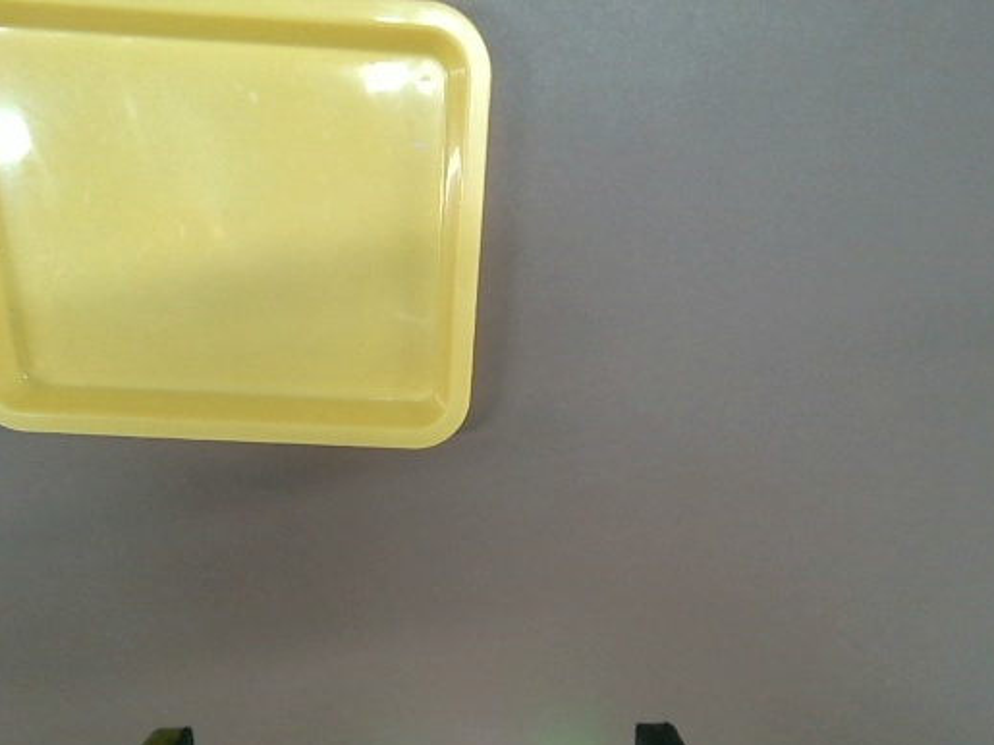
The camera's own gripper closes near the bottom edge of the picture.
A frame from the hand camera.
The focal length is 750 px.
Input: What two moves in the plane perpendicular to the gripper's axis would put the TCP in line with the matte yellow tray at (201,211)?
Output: Shift 0.154m to the left and 0.185m up.
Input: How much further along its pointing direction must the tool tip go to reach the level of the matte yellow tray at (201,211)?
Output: Estimated 0.334m.
